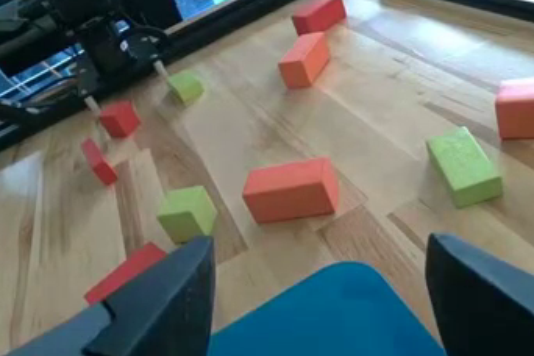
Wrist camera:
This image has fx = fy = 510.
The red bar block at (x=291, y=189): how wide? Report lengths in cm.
3.8 cm
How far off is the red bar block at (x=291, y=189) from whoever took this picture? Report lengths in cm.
34.8 cm
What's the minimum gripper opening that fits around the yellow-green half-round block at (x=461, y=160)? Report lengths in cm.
2.9 cm
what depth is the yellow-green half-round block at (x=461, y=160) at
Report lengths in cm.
32.8 cm
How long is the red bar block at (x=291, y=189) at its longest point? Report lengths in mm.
66 mm
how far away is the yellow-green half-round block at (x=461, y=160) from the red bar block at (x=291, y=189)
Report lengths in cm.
11.3 cm
